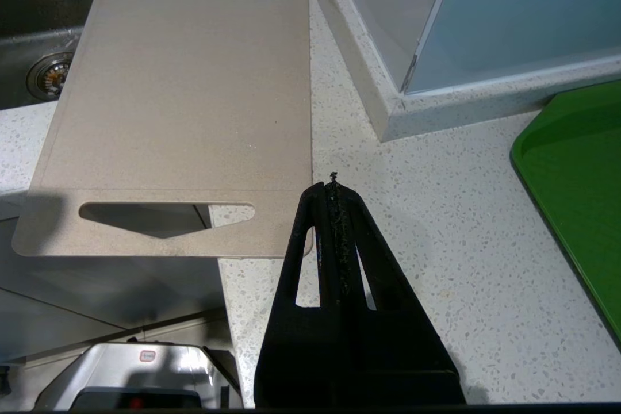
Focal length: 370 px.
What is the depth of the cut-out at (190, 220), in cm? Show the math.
True size ≈ 13.7 cm
Endpoints: (90, 220), (245, 220)
Size in pixels = 245 - 90 = 155 px
Distance from the camera = focal length * true size / size in pixels = 370 * 13.7 / 155 = 32.7 cm
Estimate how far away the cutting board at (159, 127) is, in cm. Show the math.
True size ≈ 24.8 cm
Endpoints: (50, 127), (310, 128)
Size in pixels = sqrt((310 - 50)^2 + (128 - 127)^2) = 260 px
Distance from the camera = focal length * true size / size in pixels = 370 * 24.8 / 260 = 35.3 cm
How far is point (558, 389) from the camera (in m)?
0.25
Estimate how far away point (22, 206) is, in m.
0.34
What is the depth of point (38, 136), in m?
0.35
